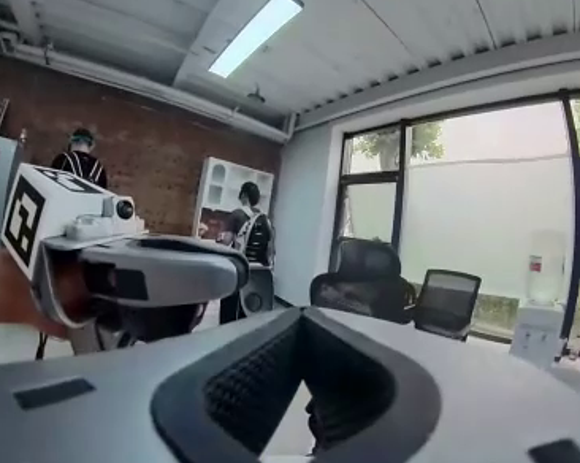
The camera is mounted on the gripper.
- camera to the spot at (389,73) distance pls
- 6.9 feet, roughly.
- distance from camera to the spot at (439,19)?
- 4.0 feet, roughly.
- If I drew a straight line from the spot at (439,19) to the spot at (389,73), how long would it be?
- The distance is about 2.9 feet.
- I want to know how far the spot at (392,189) is from the camera.
- The depth is 8.8 feet.
- Of the spot at (442,164) and the spot at (202,84), which one is farther from the camera?
- The spot at (202,84) sits farther back.
- What's the distance from my viewpoint to the spot at (338,43)?
- Maybe 5.9 feet.
- Need depth of the spot at (515,221) from the camera.
- 5.4 feet.
